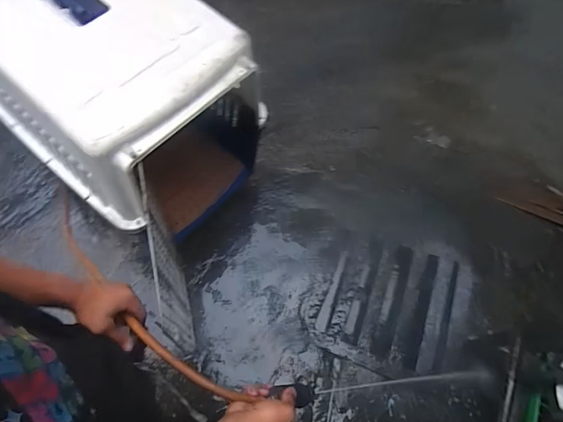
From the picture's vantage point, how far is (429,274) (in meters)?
1.352

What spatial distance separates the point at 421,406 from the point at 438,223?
0.623 meters

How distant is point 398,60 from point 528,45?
635mm

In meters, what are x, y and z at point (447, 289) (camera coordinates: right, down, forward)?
(0.567, 0.270, 1.338)

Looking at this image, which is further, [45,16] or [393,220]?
[393,220]

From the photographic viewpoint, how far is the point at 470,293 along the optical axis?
132.3cm

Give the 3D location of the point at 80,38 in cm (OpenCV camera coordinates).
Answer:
(-48.1, -41.4, 89.7)

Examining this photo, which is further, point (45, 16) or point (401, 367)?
point (401, 367)

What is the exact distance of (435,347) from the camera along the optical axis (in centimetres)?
123.8

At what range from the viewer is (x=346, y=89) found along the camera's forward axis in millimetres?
1690

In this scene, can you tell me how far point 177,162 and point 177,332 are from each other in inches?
26.22

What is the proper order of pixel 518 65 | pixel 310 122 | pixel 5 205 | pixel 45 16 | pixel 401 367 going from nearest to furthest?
pixel 45 16 < pixel 401 367 < pixel 5 205 < pixel 310 122 < pixel 518 65

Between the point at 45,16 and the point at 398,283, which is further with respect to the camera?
the point at 398,283

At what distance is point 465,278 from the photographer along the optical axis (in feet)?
4.432

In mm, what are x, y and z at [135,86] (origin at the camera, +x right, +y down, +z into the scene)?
(-330, -280, 851)

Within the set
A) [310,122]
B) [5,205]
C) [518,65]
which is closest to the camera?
[5,205]

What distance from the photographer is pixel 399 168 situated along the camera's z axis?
5.081 feet

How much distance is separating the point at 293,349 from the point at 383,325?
1.046ft

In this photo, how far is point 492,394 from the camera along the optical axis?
1.116 meters

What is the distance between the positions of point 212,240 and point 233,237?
0.260 ft

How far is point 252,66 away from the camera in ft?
3.141

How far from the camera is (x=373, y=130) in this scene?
5.305 ft

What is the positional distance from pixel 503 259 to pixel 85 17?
1.475 m
